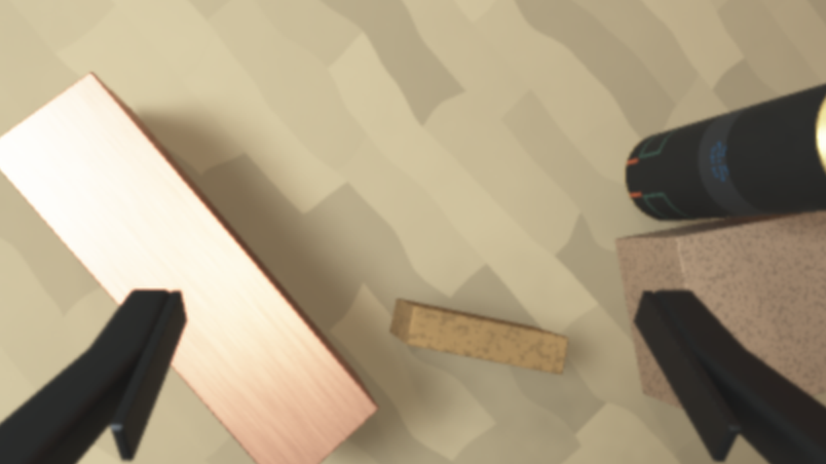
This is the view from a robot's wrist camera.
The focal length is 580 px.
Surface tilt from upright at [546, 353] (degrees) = 90
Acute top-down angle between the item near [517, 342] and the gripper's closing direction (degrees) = 12
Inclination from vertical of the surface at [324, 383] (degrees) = 90
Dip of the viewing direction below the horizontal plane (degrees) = 77
